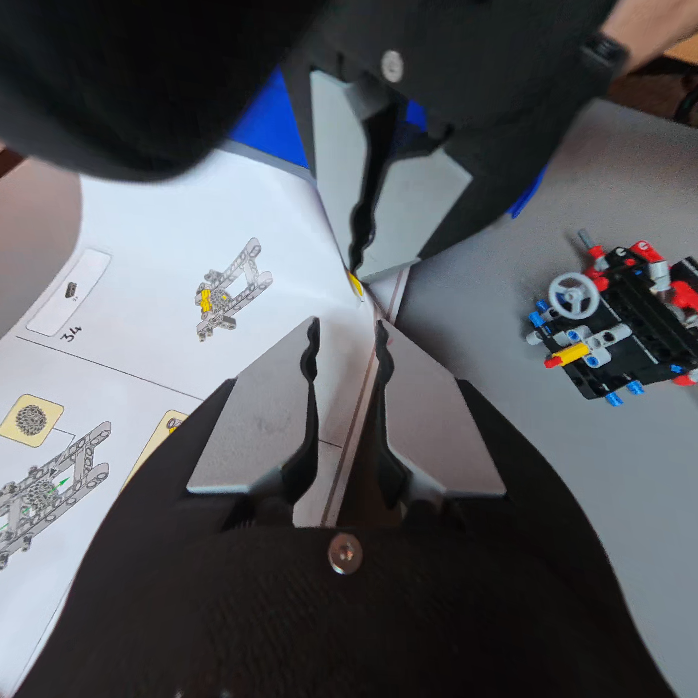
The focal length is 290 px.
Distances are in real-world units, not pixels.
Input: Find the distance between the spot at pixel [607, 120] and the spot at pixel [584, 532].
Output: 37.7 centimeters.
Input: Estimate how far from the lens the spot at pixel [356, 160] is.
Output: 10.5 centimeters.
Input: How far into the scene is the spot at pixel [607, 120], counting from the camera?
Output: 26.9 centimeters.
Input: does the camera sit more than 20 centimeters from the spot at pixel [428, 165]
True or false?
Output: False.
